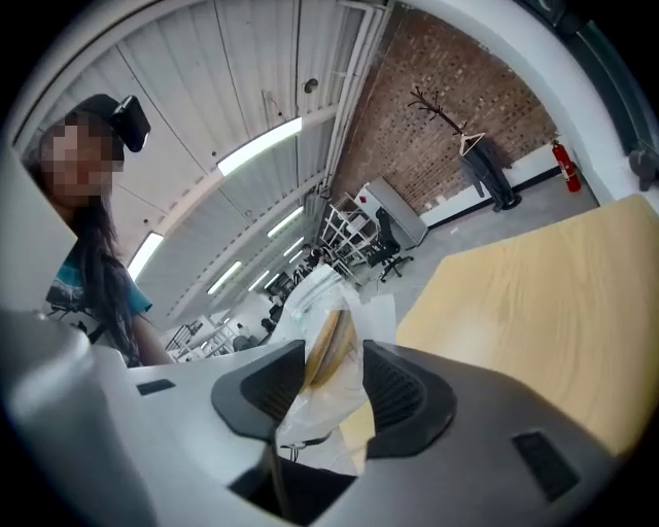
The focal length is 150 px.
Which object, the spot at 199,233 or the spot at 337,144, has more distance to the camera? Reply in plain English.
Between the spot at 199,233 and the spot at 337,144, the object deeper in the scene is the spot at 337,144.
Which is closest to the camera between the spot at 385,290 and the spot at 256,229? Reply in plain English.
Comparing how far the spot at 385,290 and the spot at 256,229 are from the camera, the nearer is the spot at 385,290.
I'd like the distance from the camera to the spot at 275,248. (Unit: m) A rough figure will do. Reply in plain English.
The spot at 275,248 appears at a camera distance of 4.6 metres.
